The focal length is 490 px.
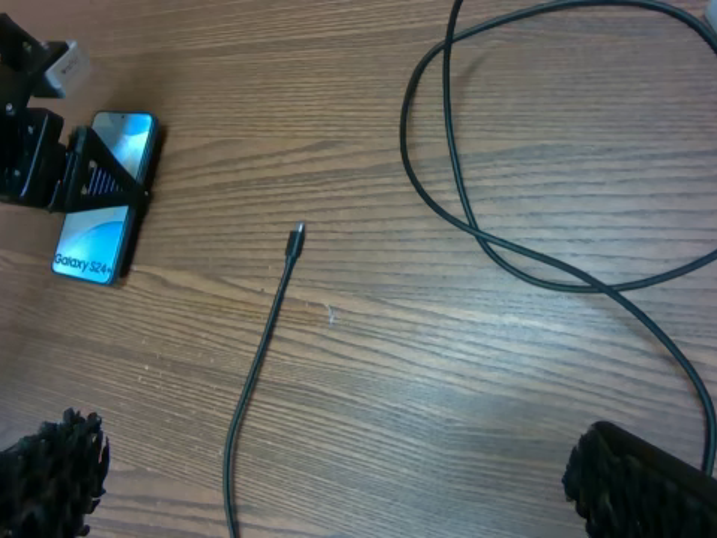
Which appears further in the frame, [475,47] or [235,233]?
[235,233]

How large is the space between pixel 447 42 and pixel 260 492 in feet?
1.195

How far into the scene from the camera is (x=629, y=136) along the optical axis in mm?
321

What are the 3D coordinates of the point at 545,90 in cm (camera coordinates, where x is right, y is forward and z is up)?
(13.3, 34.4, 12.6)

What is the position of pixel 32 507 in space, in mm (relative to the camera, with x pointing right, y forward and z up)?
(-50, 72, -36)

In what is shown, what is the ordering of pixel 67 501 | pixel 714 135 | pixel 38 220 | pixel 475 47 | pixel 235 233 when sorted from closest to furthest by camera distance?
pixel 67 501, pixel 714 135, pixel 475 47, pixel 235 233, pixel 38 220

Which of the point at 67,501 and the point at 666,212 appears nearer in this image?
the point at 67,501

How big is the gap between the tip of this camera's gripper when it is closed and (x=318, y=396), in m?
0.266

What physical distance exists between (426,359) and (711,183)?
20.9 centimetres

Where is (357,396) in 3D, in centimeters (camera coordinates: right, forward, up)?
(-0.1, 34.5, -9.0)

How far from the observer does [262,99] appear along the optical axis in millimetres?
420

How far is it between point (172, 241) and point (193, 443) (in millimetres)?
170

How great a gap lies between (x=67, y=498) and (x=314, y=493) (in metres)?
0.287

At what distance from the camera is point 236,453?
0.365m

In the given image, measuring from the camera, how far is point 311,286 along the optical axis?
37.1cm

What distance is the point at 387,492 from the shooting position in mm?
326

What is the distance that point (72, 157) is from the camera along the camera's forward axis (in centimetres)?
34.6

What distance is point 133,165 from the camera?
42.5 cm

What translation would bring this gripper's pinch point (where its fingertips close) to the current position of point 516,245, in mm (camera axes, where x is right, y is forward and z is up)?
(99, 204, 49)

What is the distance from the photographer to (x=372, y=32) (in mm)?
398

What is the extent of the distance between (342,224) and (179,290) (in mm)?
153

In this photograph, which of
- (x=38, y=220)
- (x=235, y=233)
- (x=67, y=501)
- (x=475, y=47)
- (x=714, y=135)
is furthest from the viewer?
(x=38, y=220)

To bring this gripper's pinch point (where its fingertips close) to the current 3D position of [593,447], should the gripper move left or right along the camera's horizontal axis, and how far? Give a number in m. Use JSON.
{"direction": "right", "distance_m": 0.047}

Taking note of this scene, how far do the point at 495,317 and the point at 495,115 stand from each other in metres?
0.146

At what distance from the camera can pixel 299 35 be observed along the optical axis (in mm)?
421

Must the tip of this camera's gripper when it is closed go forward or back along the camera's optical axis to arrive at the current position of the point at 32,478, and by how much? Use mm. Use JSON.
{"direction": "back", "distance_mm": 23}

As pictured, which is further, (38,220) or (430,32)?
(38,220)
